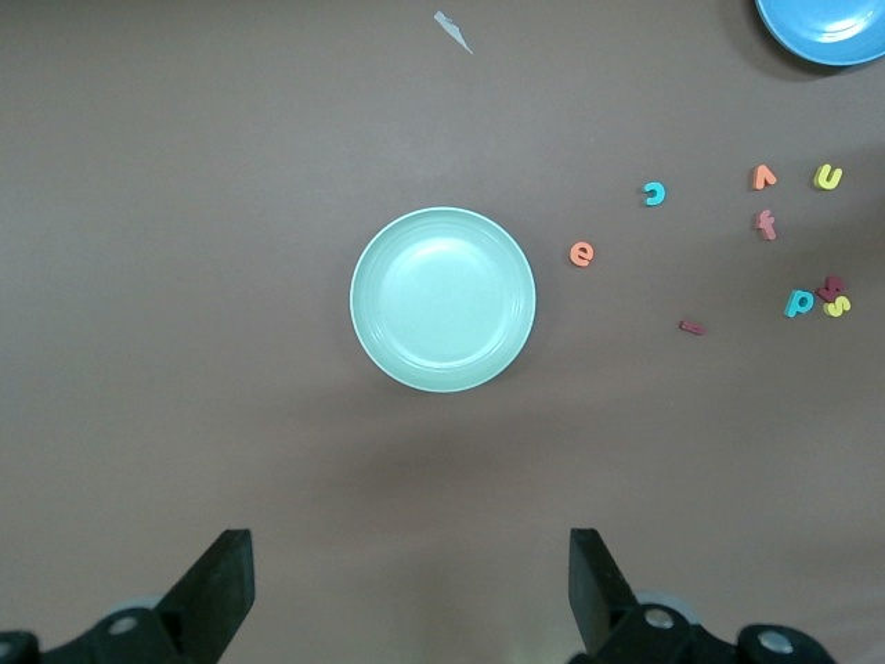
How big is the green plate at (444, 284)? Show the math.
True size ≈ 19.7 cm
Opposite edges: (442, 208), (442, 392)
Size in pixels = 392 - 208 = 184 px
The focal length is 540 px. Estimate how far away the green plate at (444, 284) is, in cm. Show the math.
Distance from the camera = focal length × true size / size in pixels = 540 × 19.7 / 184 = 57.8 cm
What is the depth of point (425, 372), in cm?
59.3
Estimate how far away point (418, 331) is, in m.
0.59
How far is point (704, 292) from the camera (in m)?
0.60
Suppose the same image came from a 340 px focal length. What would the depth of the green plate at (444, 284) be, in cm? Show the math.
Distance from the camera = focal length × true size / size in pixels = 340 × 19.7 / 184 = 36.4 cm
